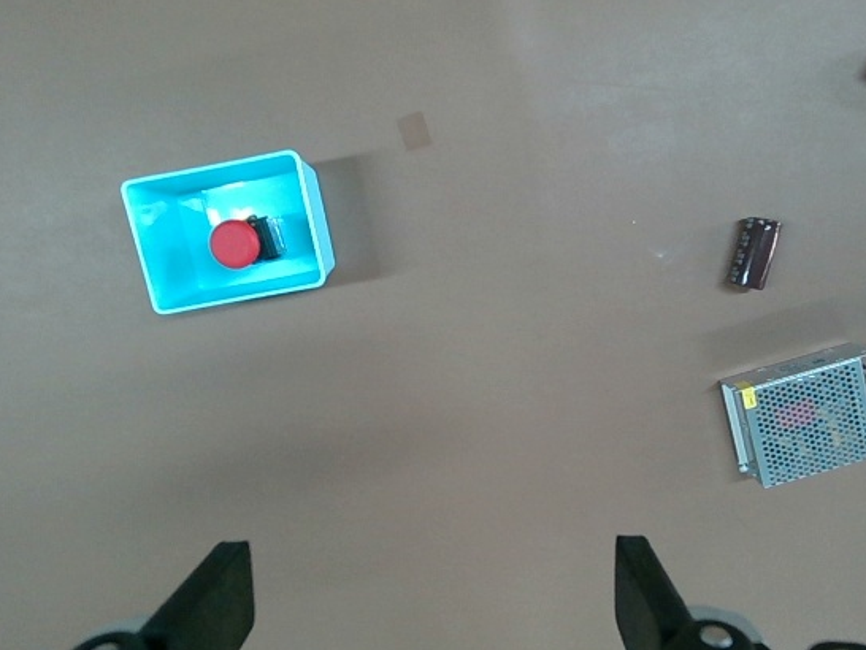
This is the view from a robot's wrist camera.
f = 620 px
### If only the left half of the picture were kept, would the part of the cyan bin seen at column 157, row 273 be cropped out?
No.

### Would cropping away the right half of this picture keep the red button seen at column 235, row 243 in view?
Yes.

